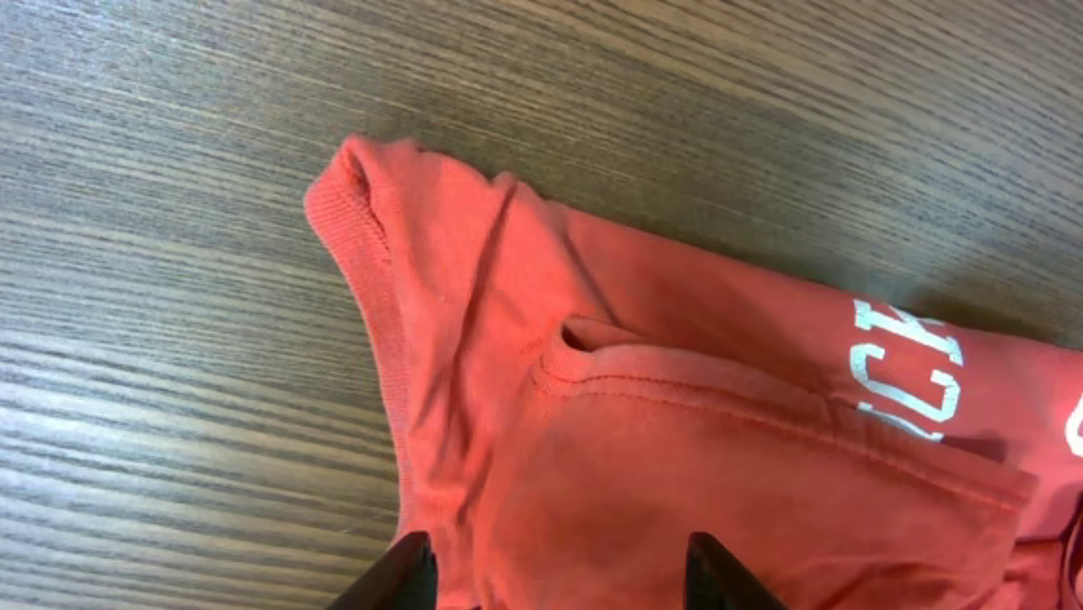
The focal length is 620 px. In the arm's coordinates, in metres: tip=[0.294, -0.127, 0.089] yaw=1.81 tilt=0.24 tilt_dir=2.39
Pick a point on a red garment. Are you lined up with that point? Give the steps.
Red garment: pixel (647, 391)
Spot straight below the gripper: (504, 374)
Offset right in the picture ~ 0.036 m
Offset up in the picture ~ -0.001 m
Picture right, in the arm's axes = (cos(yaw), sin(yaw)) = (cos(1.81), sin(1.81)) = (-0.237, 0.972)
Picture up, in the arm's axes = (-sin(yaw), cos(yaw)) = (-0.972, -0.237)
Move = offset right * picture right + offset up * picture up = 0.036 * (-0.237, 0.972) + (-0.001) * (-0.972, -0.237) = (-0.008, 0.035) m
Target = tip + move = (0.294, -0.127) + (-0.008, 0.035) = (0.286, -0.092) m
Length of the move = sqrt((-0.008)**2 + 0.035**2) = 0.036 m
Lined up (within 0.02 m)? 0.036 >= 0.02, so no
